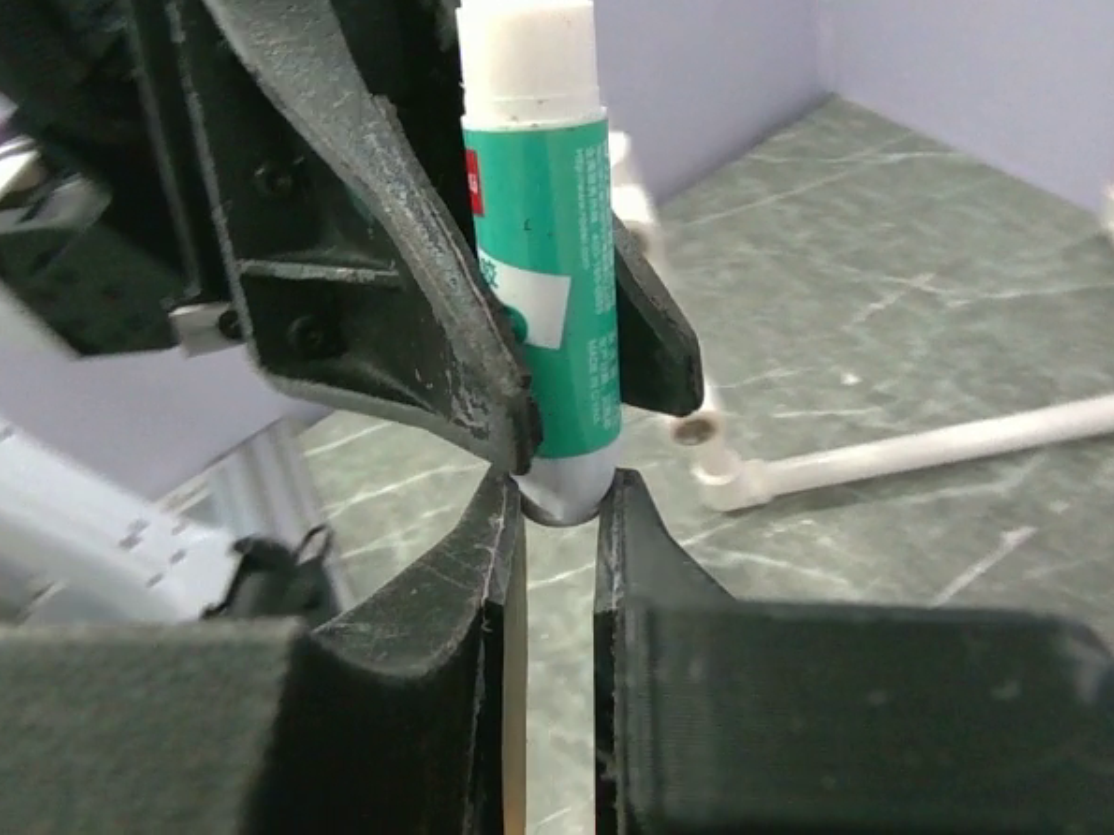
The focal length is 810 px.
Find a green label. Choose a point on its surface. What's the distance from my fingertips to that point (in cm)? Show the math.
Where the fingertips would meet: at (576, 484), depth ~ 14.9 cm
Green label: at (536, 169), depth ~ 10.3 cm
Forward = object depth - fingertip depth = 10.3 - 14.9 = -4.6 cm
Right of the fingertips ~ -0.3 cm
Down from the fingertips ~ -4.6 cm
Distance = sqrt(forward**2 + right**2 + down**2) = sqrt((-4.6)**2 + (-0.3)**2 + (-4.6)**2) = 6.5 cm
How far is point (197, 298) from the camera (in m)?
0.167
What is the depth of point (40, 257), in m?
0.252
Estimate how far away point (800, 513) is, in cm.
60.0
